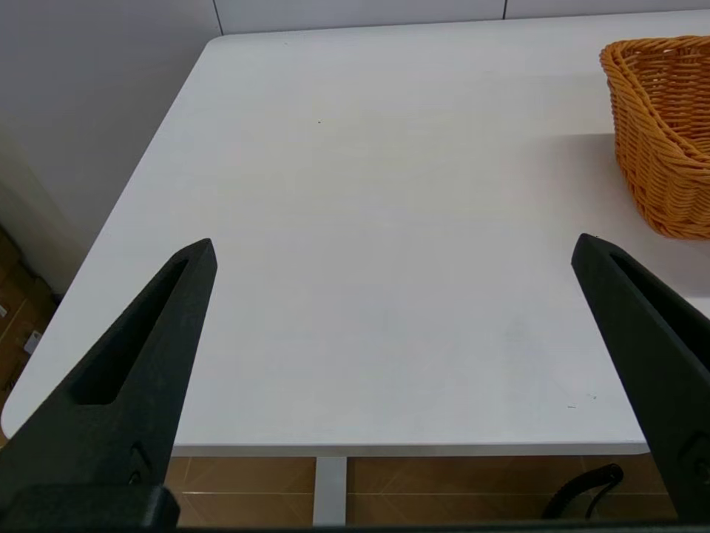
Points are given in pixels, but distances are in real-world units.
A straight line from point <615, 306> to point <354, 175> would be 37 cm long.
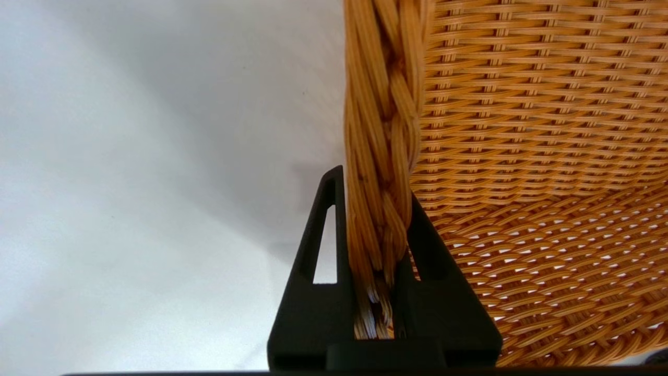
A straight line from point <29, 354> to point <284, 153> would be 18 cm long.
